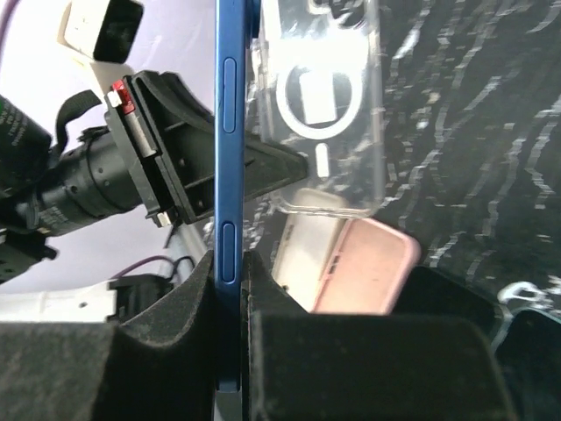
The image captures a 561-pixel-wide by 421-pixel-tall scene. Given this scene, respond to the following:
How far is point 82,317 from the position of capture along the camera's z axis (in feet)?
1.42

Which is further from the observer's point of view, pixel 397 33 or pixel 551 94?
pixel 397 33

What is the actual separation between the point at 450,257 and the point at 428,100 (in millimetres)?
130

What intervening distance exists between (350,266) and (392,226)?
0.05 m

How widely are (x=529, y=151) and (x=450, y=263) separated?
0.09m

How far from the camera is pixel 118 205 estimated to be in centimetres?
26.1

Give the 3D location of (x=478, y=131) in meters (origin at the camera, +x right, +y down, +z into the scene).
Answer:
(0.138, -0.056, 0.277)

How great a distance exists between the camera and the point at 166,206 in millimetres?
244

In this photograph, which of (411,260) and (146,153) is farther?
(411,260)

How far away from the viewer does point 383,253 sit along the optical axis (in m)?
0.32

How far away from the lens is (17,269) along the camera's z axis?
28.9 cm

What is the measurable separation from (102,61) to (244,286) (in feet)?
0.67

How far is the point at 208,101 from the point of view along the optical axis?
701 mm

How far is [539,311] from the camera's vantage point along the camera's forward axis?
22.1 centimetres

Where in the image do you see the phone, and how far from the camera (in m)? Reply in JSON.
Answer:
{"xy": [230, 132], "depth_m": 0.100}

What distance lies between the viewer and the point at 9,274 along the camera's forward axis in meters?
0.29

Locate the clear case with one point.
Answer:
(327, 105)

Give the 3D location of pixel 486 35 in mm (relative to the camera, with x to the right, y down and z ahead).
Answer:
(149, -127, 287)

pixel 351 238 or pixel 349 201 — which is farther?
pixel 351 238
